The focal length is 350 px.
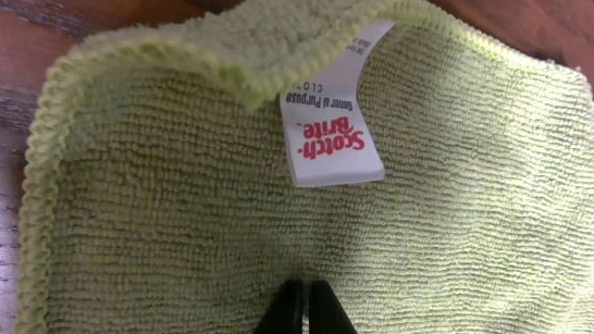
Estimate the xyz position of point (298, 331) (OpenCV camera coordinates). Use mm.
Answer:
(0, 34, 72)

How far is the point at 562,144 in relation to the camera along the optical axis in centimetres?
12.3

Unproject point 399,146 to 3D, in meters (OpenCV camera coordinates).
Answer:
(0.028, -0.006, 0.095)

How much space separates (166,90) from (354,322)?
0.08 m

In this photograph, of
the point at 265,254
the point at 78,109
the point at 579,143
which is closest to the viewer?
the point at 78,109

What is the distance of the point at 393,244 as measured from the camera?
10.1cm

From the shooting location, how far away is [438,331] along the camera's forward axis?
0.379 ft

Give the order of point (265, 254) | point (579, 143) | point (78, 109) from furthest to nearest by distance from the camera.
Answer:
point (579, 143)
point (265, 254)
point (78, 109)

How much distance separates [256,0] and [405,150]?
0.05 meters

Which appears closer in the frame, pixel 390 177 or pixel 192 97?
pixel 192 97

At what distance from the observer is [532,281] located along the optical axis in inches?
5.22

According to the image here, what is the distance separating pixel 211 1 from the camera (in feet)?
0.23

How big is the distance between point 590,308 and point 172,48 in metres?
0.20

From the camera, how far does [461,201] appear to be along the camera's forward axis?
0.359ft

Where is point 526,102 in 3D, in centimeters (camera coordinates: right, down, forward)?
(7.3, -2.0, 11.1)

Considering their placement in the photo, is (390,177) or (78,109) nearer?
(78,109)

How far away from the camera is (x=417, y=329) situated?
0.364 feet

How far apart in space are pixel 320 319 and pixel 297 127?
40 millimetres

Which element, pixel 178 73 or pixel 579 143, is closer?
pixel 178 73

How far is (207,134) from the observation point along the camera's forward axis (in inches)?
2.89

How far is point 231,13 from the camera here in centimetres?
7.1

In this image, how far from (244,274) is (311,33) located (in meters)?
0.06

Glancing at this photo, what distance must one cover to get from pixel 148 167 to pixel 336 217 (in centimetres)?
4.7
